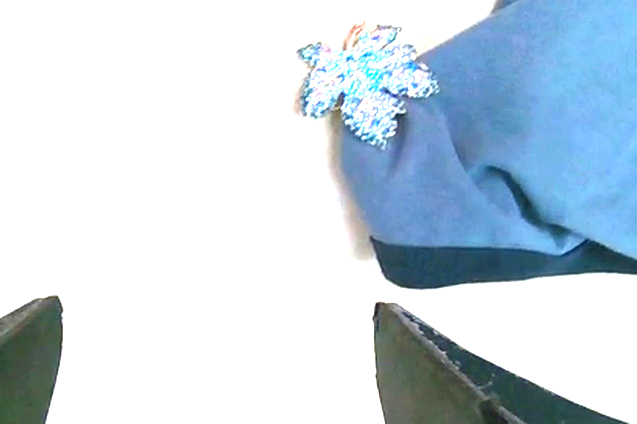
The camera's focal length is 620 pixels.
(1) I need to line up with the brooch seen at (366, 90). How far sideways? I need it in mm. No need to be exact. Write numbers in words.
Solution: Forty-five millimetres right
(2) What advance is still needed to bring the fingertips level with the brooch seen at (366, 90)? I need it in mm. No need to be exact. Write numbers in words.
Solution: Seventy-three millimetres
